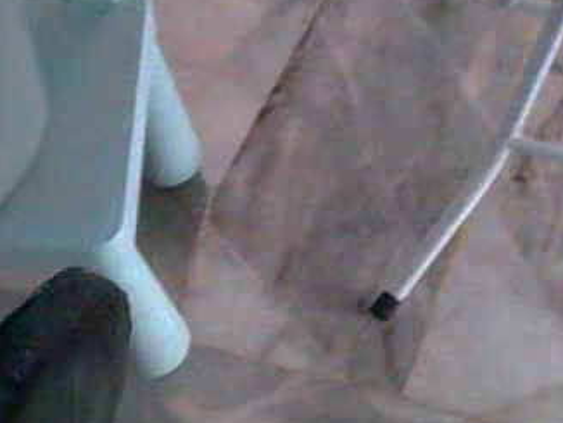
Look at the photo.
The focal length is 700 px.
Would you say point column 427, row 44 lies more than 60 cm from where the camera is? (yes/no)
Yes.
